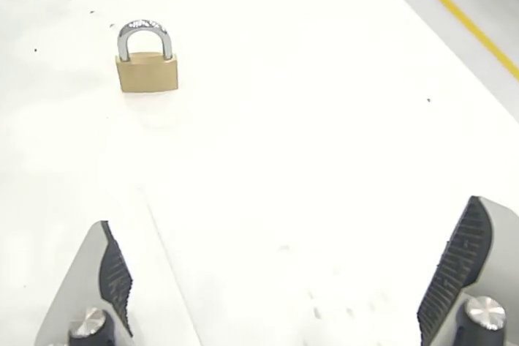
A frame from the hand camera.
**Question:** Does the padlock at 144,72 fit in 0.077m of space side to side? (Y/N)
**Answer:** Y.

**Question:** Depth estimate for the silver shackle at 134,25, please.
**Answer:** Depth: 23.9cm.

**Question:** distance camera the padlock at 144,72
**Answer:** I'd say 26.6cm.

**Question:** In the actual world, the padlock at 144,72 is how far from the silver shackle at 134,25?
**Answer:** Just about 3.5cm.

